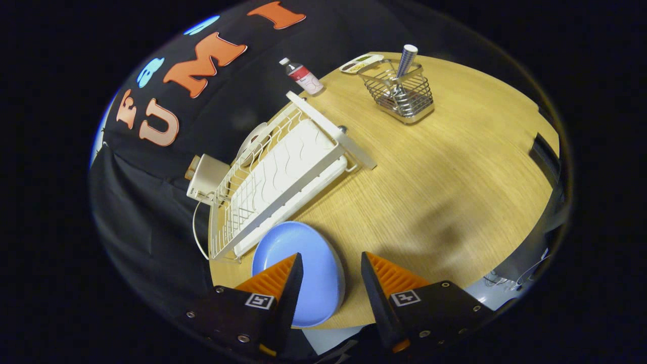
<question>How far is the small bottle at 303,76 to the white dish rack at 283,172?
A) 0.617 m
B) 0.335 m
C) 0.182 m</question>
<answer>B</answer>
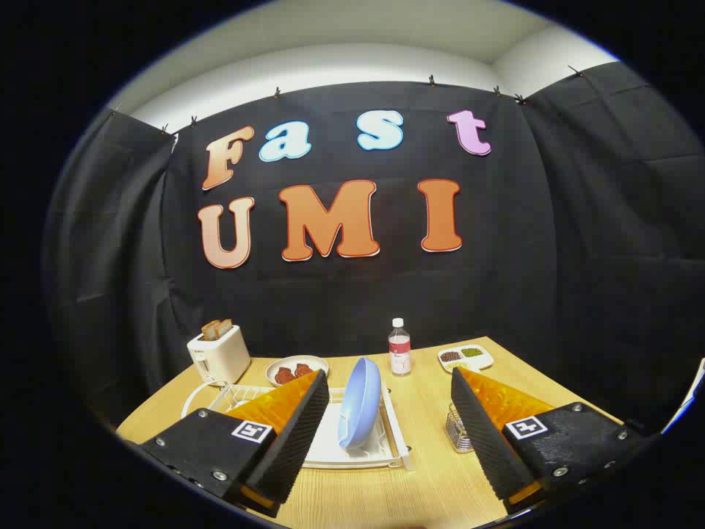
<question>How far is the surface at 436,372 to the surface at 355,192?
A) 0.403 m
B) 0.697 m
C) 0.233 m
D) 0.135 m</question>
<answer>B</answer>
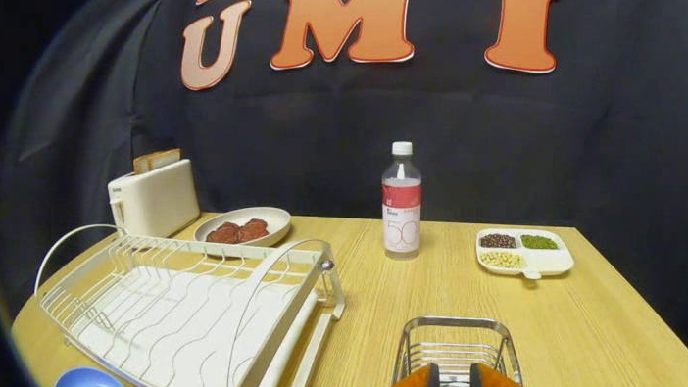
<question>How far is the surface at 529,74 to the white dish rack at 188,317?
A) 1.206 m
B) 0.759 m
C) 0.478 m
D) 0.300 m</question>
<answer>B</answer>
